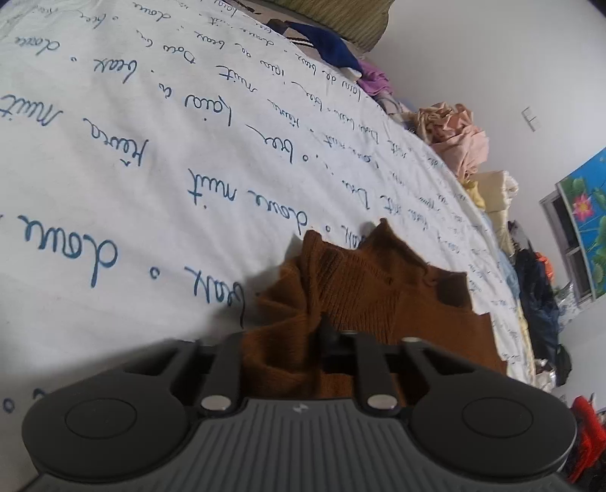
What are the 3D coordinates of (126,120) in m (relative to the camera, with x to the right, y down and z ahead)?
(-0.099, -0.075, 0.128)

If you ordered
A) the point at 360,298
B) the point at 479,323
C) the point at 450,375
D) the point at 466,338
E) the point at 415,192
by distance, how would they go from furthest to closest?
the point at 415,192, the point at 479,323, the point at 466,338, the point at 360,298, the point at 450,375

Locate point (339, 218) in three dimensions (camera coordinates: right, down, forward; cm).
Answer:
(3.3, -2.8, 23.2)

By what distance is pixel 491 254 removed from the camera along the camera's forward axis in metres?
0.564

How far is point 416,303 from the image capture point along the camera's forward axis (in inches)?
9.37

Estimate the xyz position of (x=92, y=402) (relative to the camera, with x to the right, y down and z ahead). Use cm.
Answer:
(-5.2, 3.8, 5.0)

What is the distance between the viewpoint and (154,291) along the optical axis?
11.1 cm

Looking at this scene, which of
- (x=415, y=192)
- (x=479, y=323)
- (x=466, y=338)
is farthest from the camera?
(x=415, y=192)

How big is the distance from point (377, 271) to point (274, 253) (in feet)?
0.293

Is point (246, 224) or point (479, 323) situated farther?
point (479, 323)

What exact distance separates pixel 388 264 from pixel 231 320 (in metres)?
0.154

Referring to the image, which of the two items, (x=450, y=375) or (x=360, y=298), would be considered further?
(x=360, y=298)

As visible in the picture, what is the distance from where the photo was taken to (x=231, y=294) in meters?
0.139

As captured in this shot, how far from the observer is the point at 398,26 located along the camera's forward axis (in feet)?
4.993

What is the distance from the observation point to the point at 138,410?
0.052m

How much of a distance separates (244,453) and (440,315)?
0.264 meters

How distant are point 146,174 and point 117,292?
0.064 m

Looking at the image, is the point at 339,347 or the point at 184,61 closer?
the point at 339,347

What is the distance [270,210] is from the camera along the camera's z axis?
0.183 metres

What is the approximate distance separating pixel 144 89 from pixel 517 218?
7.928 ft

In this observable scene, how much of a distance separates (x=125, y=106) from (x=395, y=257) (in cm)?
23.9

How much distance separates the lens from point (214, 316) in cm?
12.7

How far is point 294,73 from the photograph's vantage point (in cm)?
30.3
